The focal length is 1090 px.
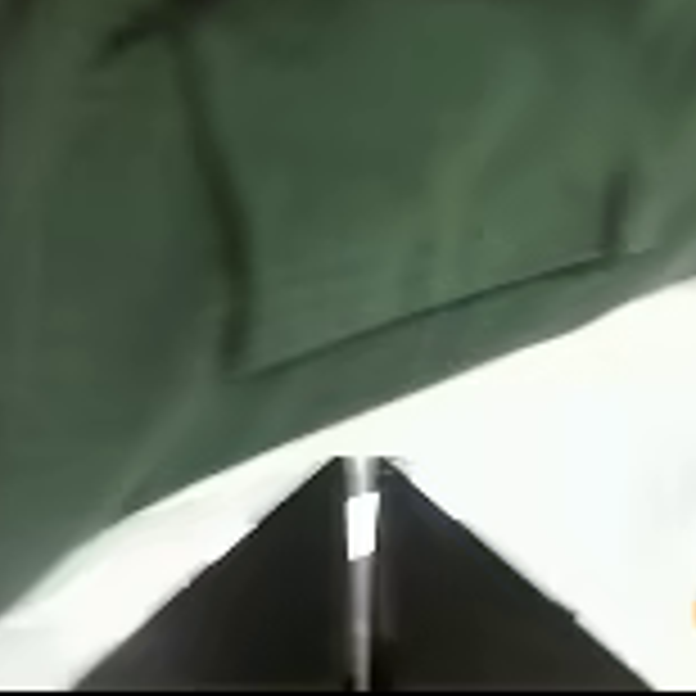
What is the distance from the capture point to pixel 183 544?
11.53 inches

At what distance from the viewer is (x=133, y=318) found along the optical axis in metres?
0.25

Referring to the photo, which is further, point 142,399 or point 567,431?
point 567,431

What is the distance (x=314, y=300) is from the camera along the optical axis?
28.1cm

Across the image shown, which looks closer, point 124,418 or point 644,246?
point 124,418

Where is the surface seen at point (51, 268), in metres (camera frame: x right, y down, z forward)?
(-0.063, -0.017, 0.232)

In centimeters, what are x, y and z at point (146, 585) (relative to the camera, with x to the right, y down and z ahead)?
(-5.3, 6.3, 28.9)

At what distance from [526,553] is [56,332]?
220mm

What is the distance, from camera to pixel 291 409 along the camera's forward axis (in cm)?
29.9

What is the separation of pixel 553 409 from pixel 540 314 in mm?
47

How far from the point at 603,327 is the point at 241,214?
0.17 meters

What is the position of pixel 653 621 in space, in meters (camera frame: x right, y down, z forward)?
(0.134, 0.120, 0.476)

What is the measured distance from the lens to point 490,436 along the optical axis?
36.3cm

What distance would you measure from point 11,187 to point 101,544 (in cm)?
10.0

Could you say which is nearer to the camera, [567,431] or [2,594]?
[2,594]

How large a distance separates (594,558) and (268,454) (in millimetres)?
182

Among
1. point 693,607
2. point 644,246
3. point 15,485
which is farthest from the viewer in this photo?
point 693,607

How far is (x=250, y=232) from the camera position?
10.29 inches

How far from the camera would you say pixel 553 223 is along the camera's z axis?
32.8 centimetres

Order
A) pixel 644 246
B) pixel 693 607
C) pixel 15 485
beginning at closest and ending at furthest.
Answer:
pixel 15 485, pixel 644 246, pixel 693 607

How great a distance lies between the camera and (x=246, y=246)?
0.26 m

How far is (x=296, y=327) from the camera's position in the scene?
28.2cm

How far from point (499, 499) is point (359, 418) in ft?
0.27
